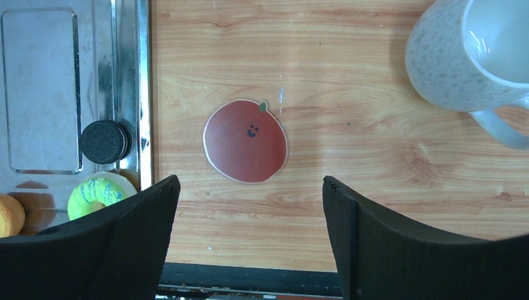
> If the camera panned right, would the green donut's distance from the centre of the view grow?
yes
> After mirroring the image top-to-bottom, is the black cookie on the right or left side?
left
